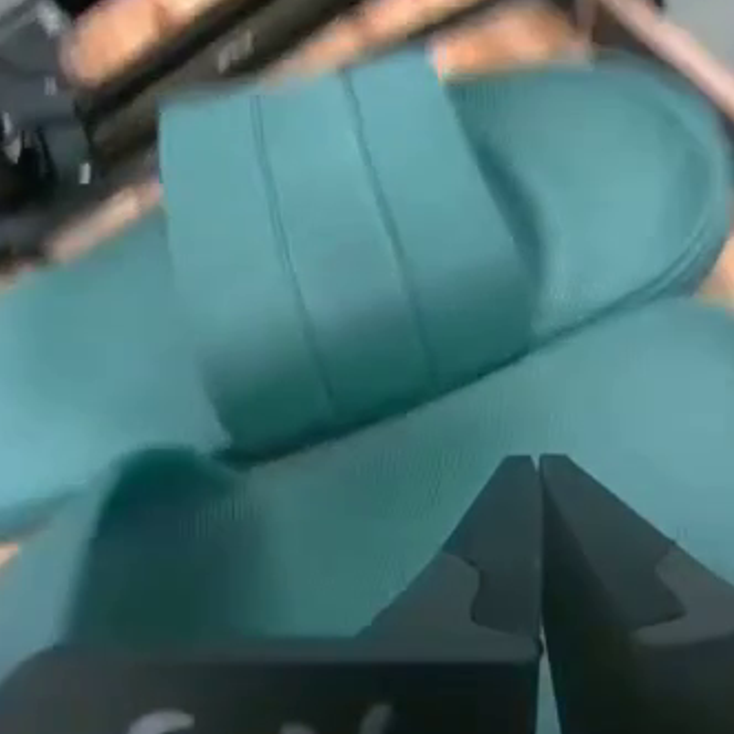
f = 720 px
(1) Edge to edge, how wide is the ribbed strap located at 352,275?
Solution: 7.4 cm
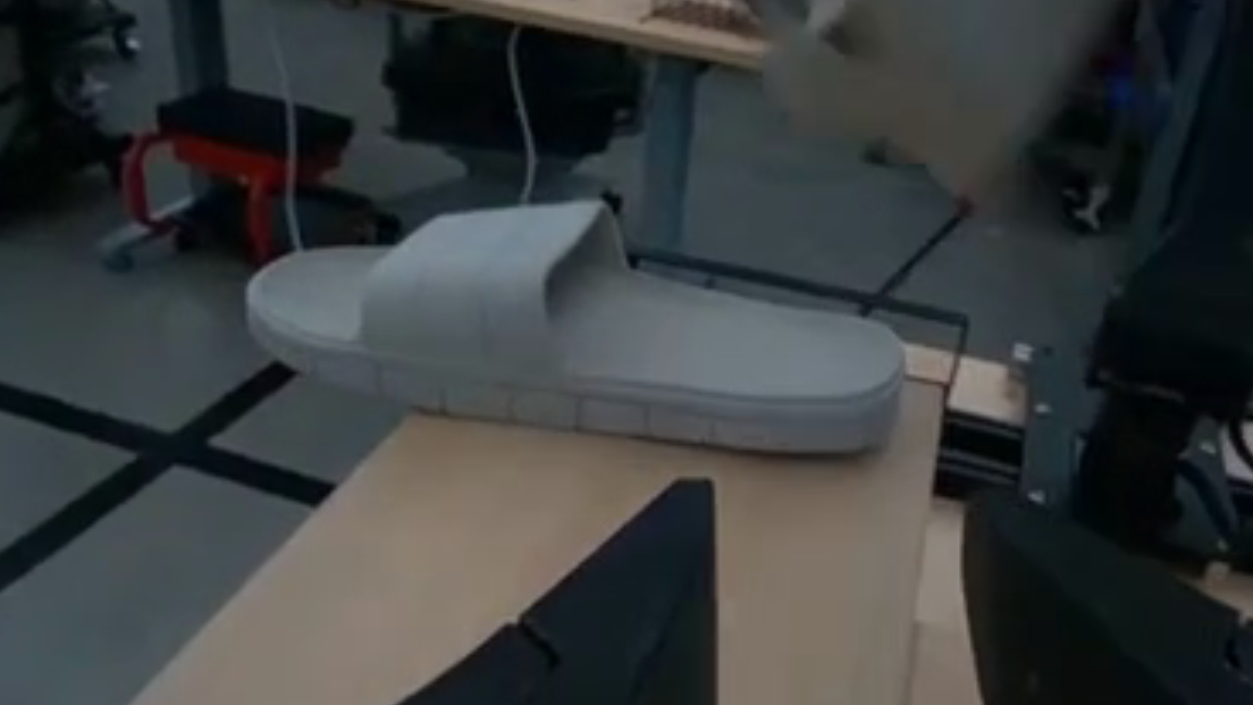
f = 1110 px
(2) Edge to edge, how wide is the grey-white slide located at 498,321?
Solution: 9.1 cm
